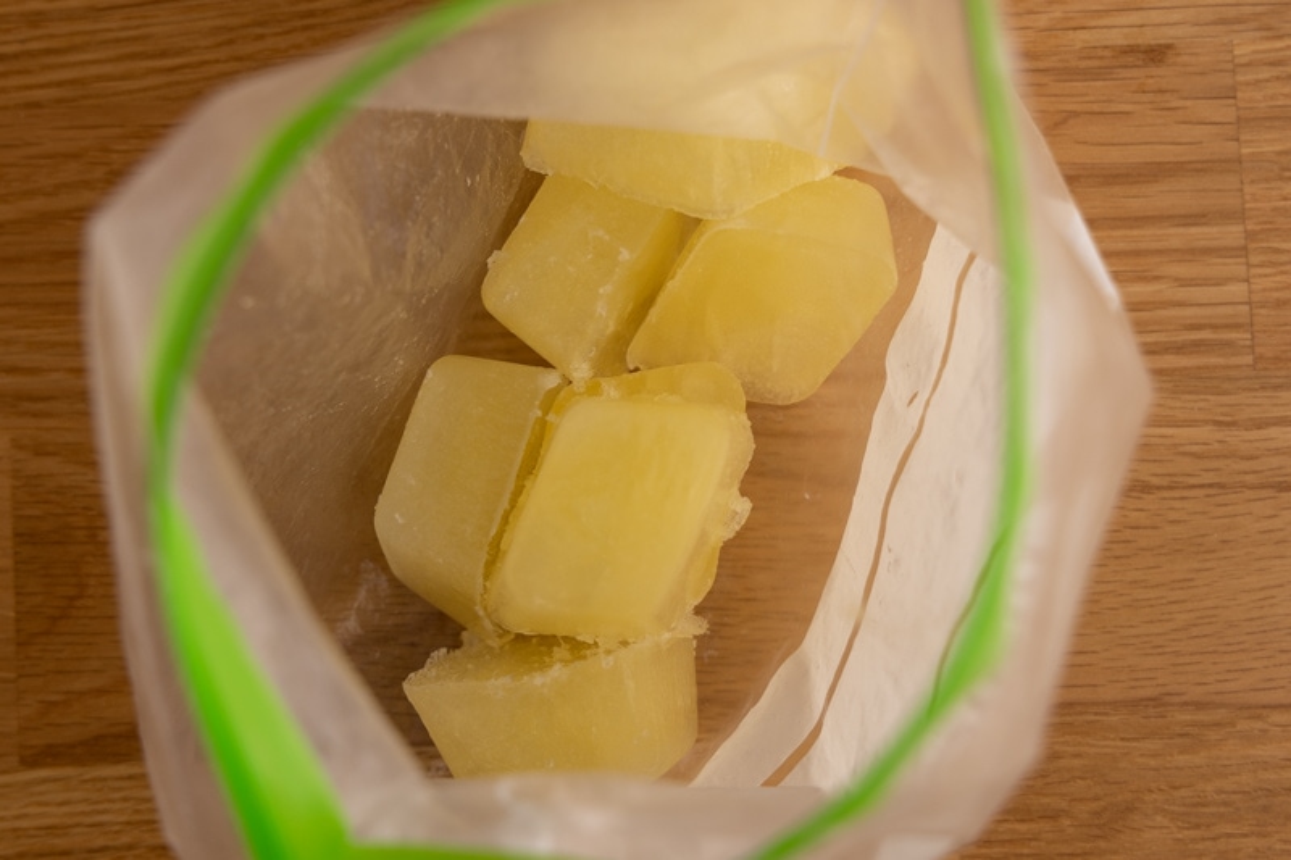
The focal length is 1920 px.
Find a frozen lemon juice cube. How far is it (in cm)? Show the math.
Pixel: (672, 165)
Edges: (523, 149), (833, 171)
Apparent span = sqrt((833 - 523)**2 + (171 - 149)**2) = 311 px
Physical span ~ 4.2 cm
Depth = focal length * physical span / apparent span = 1920 * 4.2 / 311 = 25.9 cm
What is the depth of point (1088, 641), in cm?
28.1
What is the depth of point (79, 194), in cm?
28.3
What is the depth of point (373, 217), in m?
0.256
